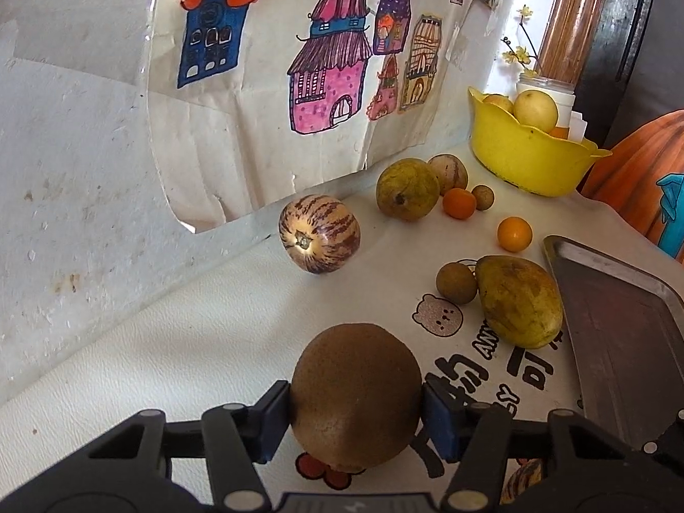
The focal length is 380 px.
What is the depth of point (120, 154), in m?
0.142
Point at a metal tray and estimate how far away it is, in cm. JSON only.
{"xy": [642, 357], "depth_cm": 26.5}
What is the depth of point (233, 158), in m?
0.187
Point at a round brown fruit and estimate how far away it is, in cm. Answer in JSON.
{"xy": [319, 232], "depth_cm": 23.1}
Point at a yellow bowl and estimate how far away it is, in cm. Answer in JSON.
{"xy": [545, 164], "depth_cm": 42.2}
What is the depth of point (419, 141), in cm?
43.2
